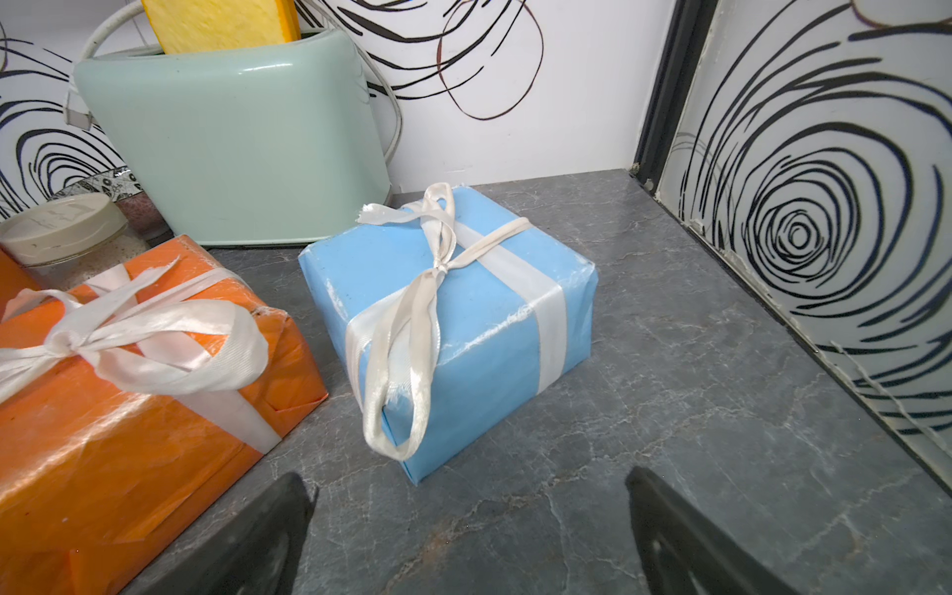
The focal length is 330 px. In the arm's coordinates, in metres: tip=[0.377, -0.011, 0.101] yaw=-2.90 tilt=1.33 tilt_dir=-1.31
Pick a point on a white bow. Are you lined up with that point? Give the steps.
White bow: at (414, 308)
Where the gripper would land if it went straight down: (480, 574)
Error right in the picture ≈ -0.024 m
Error up in the picture ≈ 0.070 m
Picture right, in the arm's axes = (cos(yaw), sin(yaw)) = (cos(-2.90), sin(-2.90)) = (-0.971, -0.239)
Picture up, in the arm's axes = (-sin(yaw), cos(yaw)) = (0.239, -0.971)
Move = error right * picture right + error up * picture up = -0.024 * (-0.971, -0.239) + 0.070 * (0.239, -0.971) = (0.040, -0.062) m
Target = tip + move = (0.377, -0.011) + (0.040, -0.062) = (0.417, -0.073) m
Distance to move = sqrt(0.040^2 + (-0.062)^2) = 0.074 m
Lined up (within 0.02 m)? 0.074 >= 0.02, so no
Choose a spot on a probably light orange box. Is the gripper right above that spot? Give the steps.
Probably light orange box: at (117, 465)
Where the gripper would land if it went straight down: (480, 574)
Error right in the picture ≈ -0.146 m
Error up in the picture ≈ 0.019 m
Picture right, in the arm's axes = (cos(yaw), sin(yaw)) = (cos(-2.90), sin(-2.90)) = (-0.971, -0.239)
Picture up, in the arm's axes = (-sin(yaw), cos(yaw)) = (0.239, -0.971)
Move = error right * picture right + error up * picture up = -0.146 * (-0.971, -0.239) + 0.019 * (0.239, -0.971) = (0.146, 0.016) m
Target = tip + move = (0.377, -0.011) + (0.146, 0.016) = (0.523, 0.005) m
Distance to move = sqrt(0.146^2 + 0.016^2) = 0.147 m
Lined up (within 0.02 m)? 0.147 >= 0.02, so no
